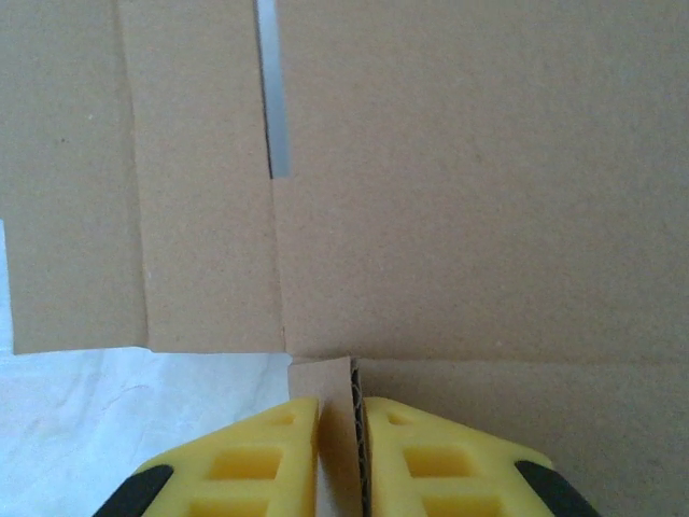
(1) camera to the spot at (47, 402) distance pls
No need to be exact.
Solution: 30 cm.
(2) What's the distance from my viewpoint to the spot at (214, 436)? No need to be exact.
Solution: 7 cm.
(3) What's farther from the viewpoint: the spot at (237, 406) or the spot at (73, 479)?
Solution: The spot at (73, 479).
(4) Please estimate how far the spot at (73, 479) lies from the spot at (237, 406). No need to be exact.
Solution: 16 cm.
